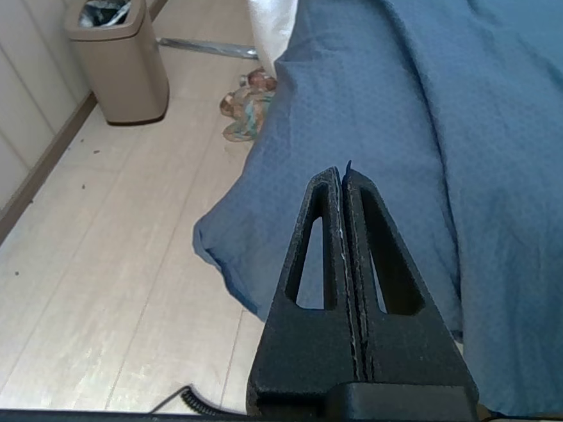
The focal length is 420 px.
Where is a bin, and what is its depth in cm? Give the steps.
Location: (116, 48)
Edge pixels: (82, 66), (157, 43)
Size in pixels = sqrt((157 - 82)^2 + (66 - 43)^2) = 78 px
Physical size ≈ 20.4 cm
Depth = focal length * physical size / size in pixels = 420 * 20.4 / 78 = 109.8 cm
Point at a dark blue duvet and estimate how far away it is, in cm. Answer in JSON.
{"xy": [500, 80], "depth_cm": 36.8}
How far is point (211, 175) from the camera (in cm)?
115.4
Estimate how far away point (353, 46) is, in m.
0.41
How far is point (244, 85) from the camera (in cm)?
134.6
